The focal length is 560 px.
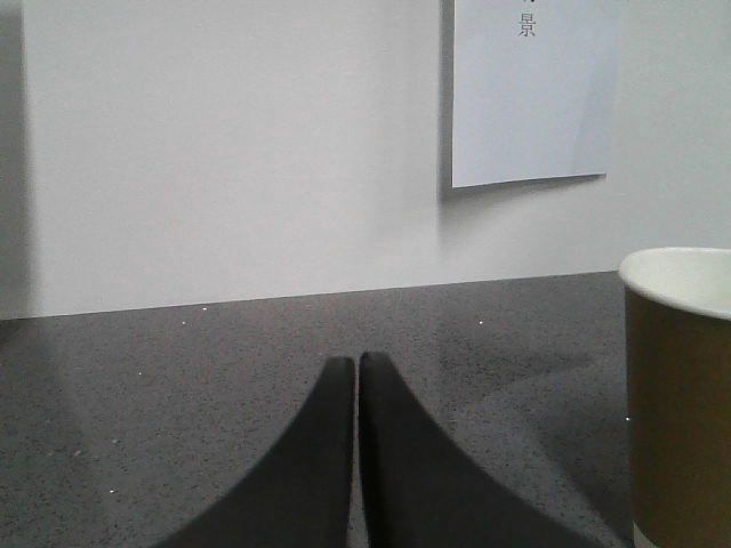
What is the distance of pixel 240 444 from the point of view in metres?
0.350

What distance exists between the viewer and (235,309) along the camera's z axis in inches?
22.98

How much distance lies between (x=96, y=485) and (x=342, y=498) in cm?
30.3

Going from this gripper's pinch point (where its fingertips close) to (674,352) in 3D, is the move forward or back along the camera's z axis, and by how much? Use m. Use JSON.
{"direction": "forward", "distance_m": 0.094}

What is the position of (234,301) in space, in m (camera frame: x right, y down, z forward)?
(-0.129, 0.056, 0.609)

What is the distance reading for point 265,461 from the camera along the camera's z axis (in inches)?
3.09

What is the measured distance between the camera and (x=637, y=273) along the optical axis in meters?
0.256

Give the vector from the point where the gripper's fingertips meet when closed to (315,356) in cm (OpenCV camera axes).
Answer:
(-3.2, 5.9, 34.8)

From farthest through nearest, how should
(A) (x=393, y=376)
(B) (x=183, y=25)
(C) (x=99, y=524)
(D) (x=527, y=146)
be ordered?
(D) (x=527, y=146), (B) (x=183, y=25), (C) (x=99, y=524), (A) (x=393, y=376)

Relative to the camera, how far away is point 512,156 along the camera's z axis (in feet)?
1.926

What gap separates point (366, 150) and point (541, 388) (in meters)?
0.300

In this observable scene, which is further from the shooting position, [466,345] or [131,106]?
[131,106]

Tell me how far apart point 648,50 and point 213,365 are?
541 millimetres

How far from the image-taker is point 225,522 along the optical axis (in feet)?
0.208

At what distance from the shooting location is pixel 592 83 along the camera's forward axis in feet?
1.958

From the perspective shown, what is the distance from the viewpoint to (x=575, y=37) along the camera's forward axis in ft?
1.896

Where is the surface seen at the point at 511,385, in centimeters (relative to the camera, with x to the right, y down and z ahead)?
(11.3, 9.8, 41.1)

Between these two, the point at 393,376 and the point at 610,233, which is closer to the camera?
the point at 393,376

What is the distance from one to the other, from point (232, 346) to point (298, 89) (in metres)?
0.261

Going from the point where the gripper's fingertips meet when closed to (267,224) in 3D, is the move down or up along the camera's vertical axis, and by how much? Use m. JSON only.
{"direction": "up", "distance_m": 0.057}

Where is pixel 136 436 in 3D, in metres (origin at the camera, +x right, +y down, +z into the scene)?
(-0.139, 0.119, 0.364)

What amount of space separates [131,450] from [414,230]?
1.198ft

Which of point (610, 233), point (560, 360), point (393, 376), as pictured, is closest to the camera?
point (393, 376)

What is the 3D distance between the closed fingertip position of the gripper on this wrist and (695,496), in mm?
182

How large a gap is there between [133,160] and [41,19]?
0.480 feet

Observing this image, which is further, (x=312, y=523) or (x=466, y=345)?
(x=466, y=345)

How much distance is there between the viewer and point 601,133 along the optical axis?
0.615 meters
